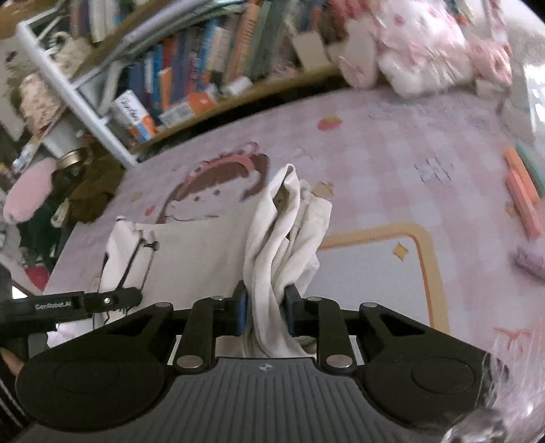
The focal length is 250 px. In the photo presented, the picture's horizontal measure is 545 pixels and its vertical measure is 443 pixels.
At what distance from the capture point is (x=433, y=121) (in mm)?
255

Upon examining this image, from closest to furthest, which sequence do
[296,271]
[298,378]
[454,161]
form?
[298,378] < [296,271] < [454,161]

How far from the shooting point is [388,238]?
8.01 inches

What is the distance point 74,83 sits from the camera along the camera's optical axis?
455 millimetres

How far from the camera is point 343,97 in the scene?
37.5 centimetres

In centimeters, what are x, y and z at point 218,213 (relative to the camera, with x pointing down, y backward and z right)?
(-1.7, -32.9, -5.8)

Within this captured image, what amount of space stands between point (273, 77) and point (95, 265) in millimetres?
524

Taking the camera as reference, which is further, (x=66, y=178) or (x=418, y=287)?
(x=66, y=178)

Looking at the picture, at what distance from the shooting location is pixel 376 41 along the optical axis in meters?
0.27

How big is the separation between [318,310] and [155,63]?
2.097ft

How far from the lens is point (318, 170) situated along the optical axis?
11.55 inches

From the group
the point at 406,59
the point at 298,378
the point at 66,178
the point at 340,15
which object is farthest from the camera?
the point at 66,178

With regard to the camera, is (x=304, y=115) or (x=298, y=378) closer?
(x=298, y=378)

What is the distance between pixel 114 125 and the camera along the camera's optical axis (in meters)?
0.59

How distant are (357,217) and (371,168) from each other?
2.68 inches

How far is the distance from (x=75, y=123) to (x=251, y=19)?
90.1cm

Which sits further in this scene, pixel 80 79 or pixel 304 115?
pixel 80 79

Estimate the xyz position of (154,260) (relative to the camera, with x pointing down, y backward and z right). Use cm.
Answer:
(3.6, -25.1, -11.4)

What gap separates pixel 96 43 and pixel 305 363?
2.443ft

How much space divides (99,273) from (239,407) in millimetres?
461

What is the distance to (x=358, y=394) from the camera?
0.04 m

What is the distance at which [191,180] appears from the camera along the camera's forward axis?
42.2 centimetres

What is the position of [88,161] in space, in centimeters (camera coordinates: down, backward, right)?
(-24.0, -75.8, -64.8)
